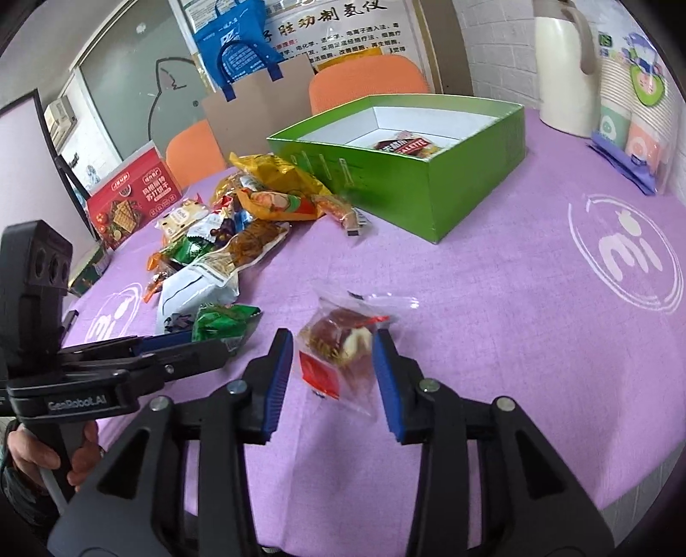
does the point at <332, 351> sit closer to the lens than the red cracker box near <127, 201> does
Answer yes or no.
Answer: Yes.
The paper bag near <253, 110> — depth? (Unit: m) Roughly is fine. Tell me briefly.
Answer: 0.75 m from the camera.
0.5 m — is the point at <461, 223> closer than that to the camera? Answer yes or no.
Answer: Yes.
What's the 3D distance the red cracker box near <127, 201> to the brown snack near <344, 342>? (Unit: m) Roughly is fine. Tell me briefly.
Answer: About 0.61 m.
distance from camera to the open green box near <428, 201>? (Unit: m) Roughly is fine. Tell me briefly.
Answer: Roughly 0.16 m from the viewpoint.
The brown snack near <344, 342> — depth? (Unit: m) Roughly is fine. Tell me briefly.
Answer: Roughly 0.13 m.
